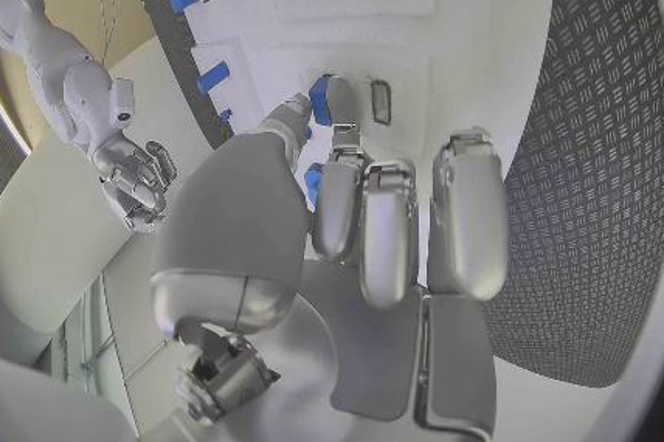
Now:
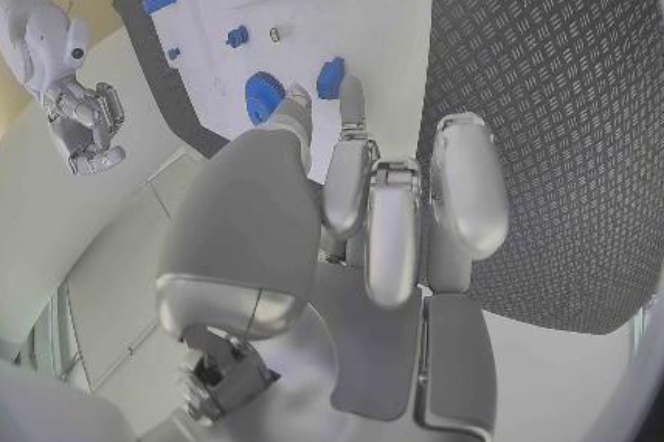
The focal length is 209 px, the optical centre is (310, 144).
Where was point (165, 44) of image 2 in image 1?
[213, 97]
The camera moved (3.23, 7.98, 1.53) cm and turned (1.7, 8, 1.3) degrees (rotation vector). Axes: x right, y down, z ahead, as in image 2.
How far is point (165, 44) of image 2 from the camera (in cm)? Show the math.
In image 1: (213, 97)
Lens distortion: too large to triangulate
Estimated depth ≈ 27.1 cm
